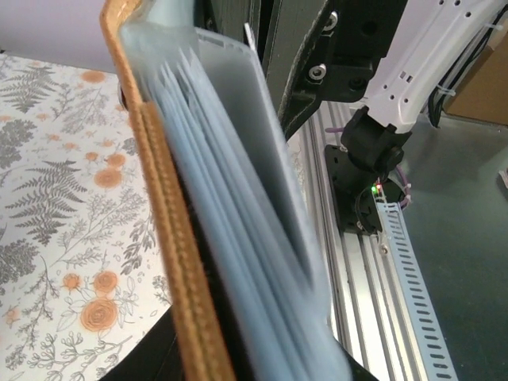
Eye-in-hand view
The rust-brown leather bifold card holder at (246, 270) lies roughly 1.5 inches from the fingertips.
Counting only the direction the gripper points, the floral table cover at (33, 297) is ahead of the jaw tips by 8.9 inches.
The sideways correction needed to align the end effector with the floral table cover at (33, 297) is 9.3 inches to the left.
